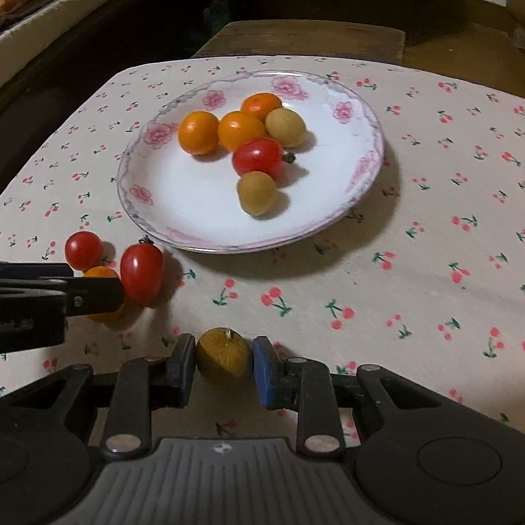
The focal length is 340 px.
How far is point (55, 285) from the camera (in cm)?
13.7
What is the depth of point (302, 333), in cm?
17.9
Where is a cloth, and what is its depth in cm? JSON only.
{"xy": [423, 313], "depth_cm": 16.3}
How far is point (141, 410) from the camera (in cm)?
6.9
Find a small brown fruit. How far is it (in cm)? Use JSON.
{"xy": [222, 354], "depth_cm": 13.6}
